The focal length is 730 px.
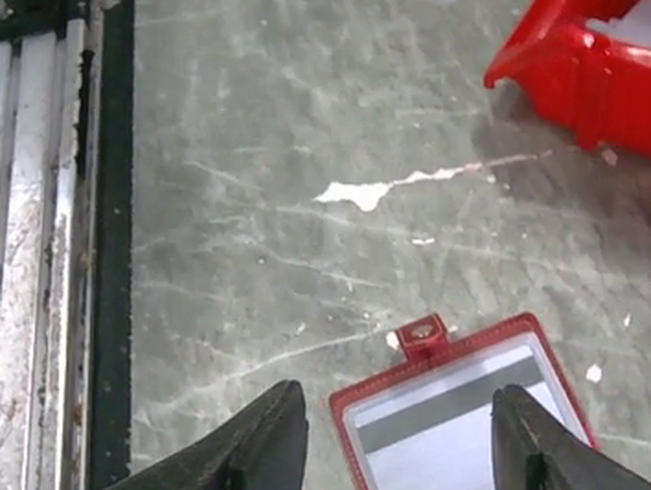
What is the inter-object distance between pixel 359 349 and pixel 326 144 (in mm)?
117

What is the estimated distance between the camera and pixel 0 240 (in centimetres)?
42.9

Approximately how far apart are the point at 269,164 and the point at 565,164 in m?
0.157

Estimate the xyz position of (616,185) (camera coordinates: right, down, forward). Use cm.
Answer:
(14.3, -3.0, 34.5)

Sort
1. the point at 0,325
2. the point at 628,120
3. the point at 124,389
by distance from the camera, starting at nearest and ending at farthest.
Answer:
the point at 628,120 → the point at 124,389 → the point at 0,325

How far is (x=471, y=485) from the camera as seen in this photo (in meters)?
0.295

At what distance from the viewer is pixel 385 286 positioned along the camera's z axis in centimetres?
35.5

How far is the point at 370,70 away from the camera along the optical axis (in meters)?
0.412

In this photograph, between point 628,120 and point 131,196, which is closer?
point 628,120

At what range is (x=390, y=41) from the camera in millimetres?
417

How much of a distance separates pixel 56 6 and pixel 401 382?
326 millimetres

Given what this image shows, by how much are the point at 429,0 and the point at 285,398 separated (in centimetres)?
33.8

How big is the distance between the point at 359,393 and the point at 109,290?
0.502ft

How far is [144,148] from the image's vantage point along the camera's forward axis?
43.0 centimetres

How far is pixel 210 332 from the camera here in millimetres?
370

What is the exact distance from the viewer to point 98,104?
457mm

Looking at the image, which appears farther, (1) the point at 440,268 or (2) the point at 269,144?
(2) the point at 269,144

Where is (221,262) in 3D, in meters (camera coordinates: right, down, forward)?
(-0.053, 0.010, 0.385)

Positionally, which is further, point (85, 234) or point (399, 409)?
point (85, 234)

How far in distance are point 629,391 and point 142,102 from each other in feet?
1.029

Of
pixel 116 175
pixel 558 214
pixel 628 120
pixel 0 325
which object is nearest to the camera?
pixel 628 120

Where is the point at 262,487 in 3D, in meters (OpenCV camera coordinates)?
(-0.009, 0.036, 0.107)

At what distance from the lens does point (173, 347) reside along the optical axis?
0.372 metres
